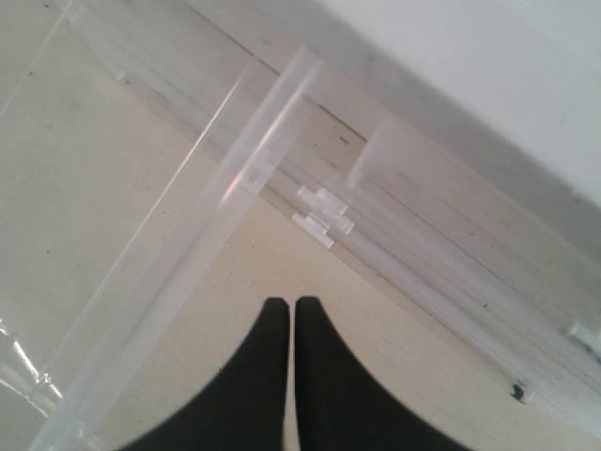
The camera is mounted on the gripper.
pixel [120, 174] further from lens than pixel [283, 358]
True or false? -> True.
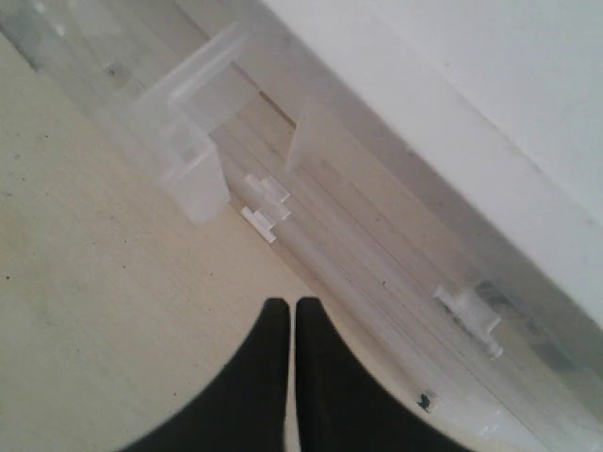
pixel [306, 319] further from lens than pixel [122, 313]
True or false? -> False.
